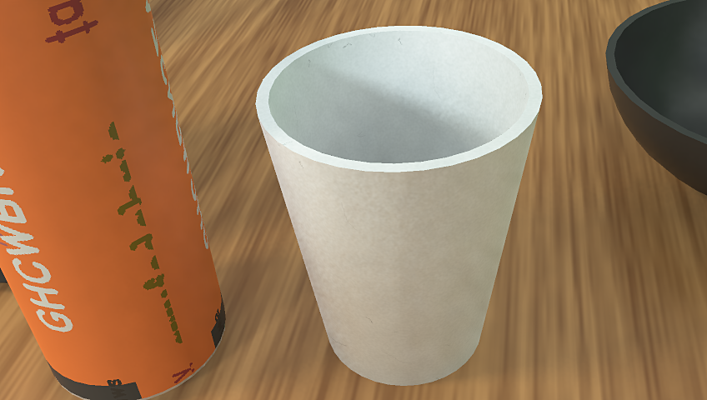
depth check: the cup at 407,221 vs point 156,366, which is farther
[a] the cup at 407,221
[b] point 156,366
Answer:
[b]
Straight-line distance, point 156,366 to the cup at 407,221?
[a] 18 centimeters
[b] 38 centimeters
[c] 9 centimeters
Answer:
[c]
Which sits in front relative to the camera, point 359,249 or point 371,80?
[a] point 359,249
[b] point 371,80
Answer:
[a]
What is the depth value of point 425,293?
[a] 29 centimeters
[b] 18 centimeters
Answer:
[b]
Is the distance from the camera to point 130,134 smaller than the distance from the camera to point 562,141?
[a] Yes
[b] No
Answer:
[a]
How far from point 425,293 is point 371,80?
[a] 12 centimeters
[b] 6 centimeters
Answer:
[b]
